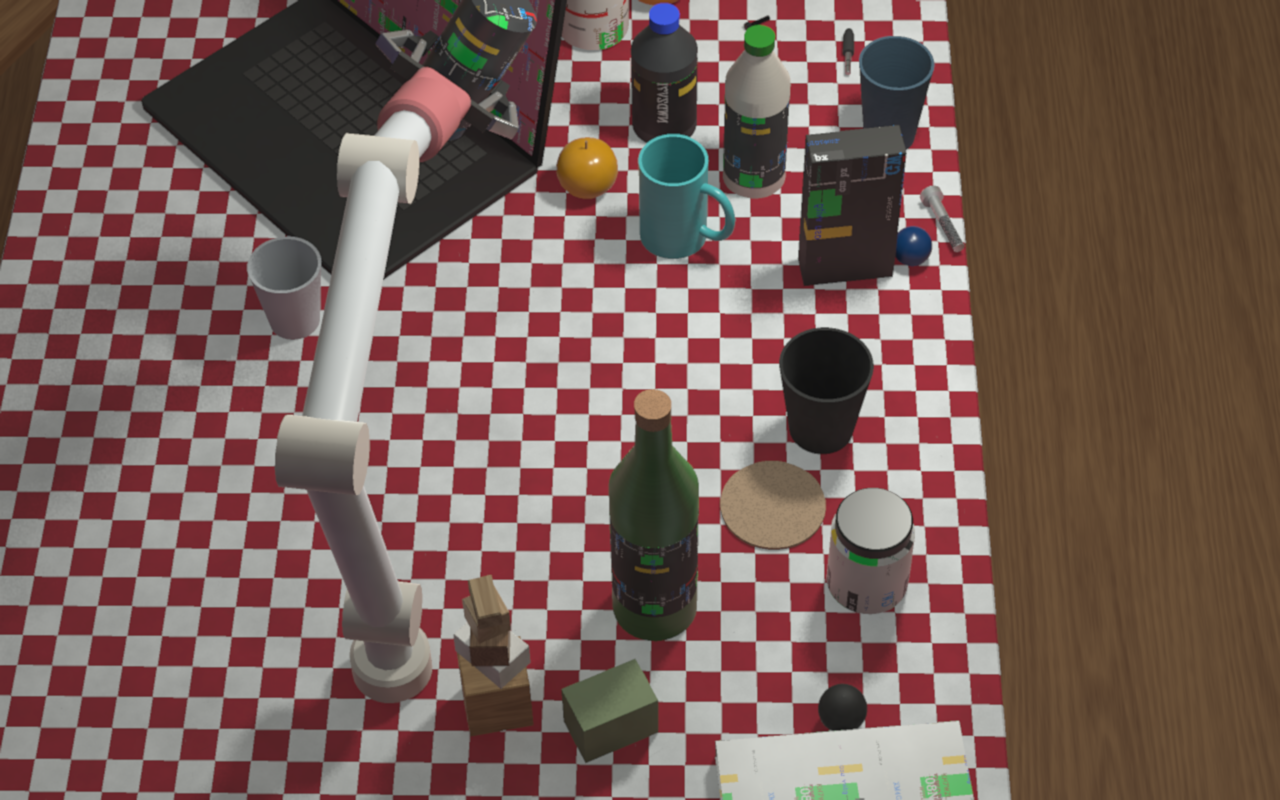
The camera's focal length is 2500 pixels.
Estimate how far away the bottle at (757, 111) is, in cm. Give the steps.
True size ≈ 6.3 cm
Endpoints: (724, 110), (788, 112)
Apparent size = √((788 - 724)² + (112 - 110)²) = 64 px
Depth = focal length × true size / apparent size = 2500 × 6.3 / 64 = 246.1 cm
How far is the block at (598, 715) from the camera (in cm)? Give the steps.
True size ≈ 7.9 cm
Endpoints: (568, 728), (653, 692)
Apparent size = √((653 - 568)² + (728 - 692)²) = 92 px
Depth = focal length × true size / apparent size = 2500 × 7.9 / 92 = 214.7 cm
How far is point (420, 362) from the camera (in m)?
2.407
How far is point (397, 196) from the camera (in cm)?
205.0
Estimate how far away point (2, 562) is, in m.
2.273
